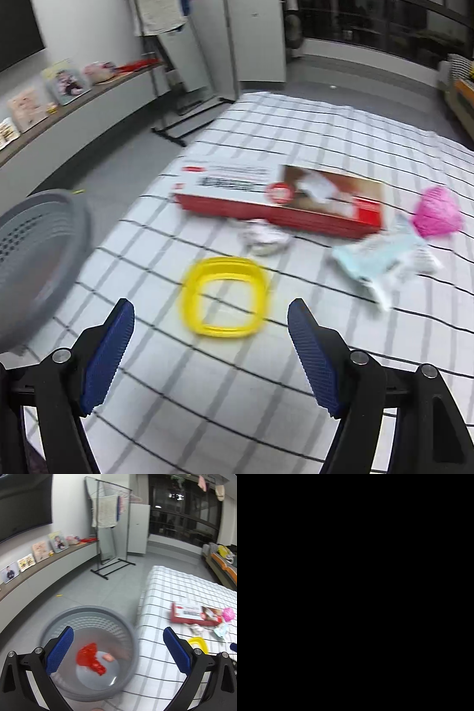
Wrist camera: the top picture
the basket at [18, 267] distance to camera (mm): 352
the spot at [123, 258]–the spot at [45, 269] distance (mm): 280
the crumpled white paper at [263, 236] camera distance (mm): 241
the white checked bed at [295, 399] camera range (mm): 163
